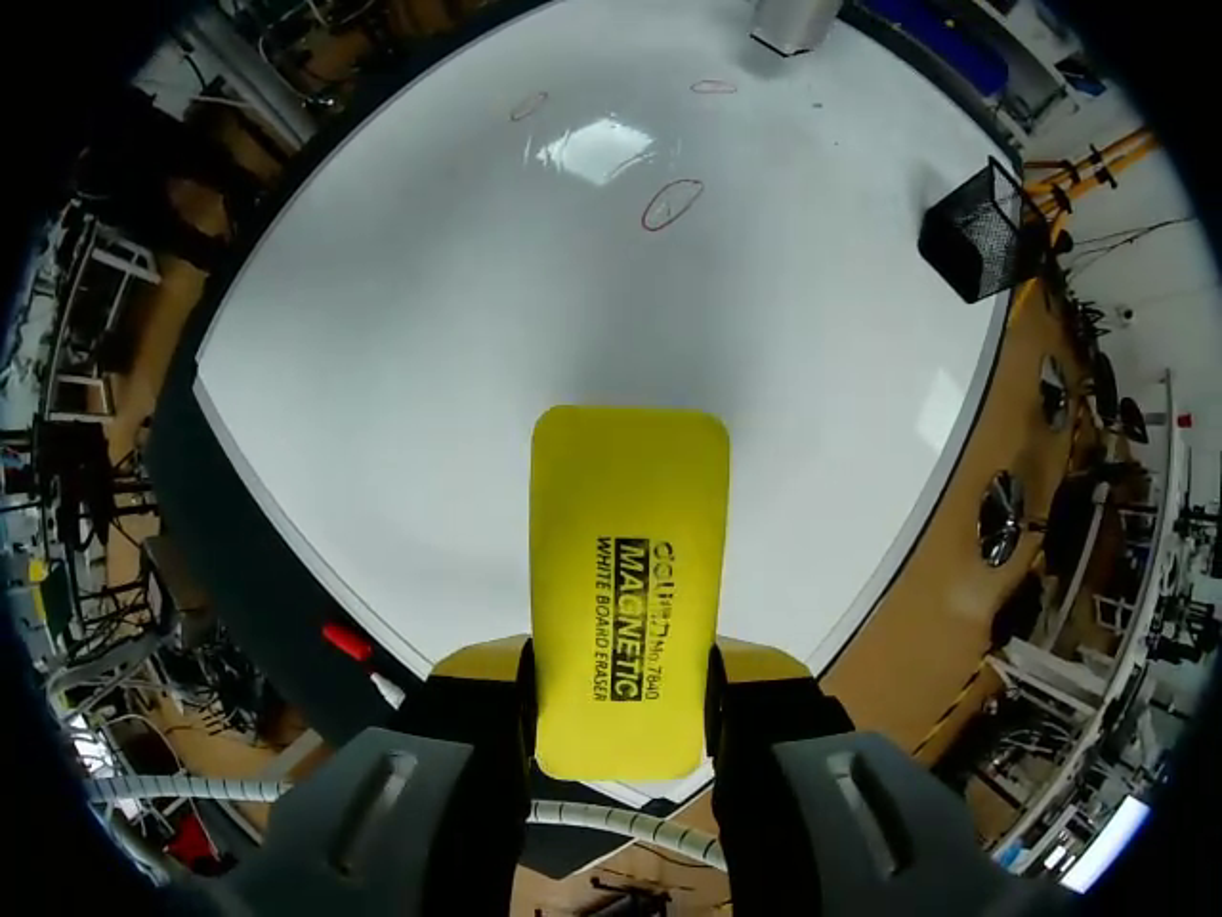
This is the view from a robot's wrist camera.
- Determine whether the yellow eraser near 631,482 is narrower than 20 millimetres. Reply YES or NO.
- NO
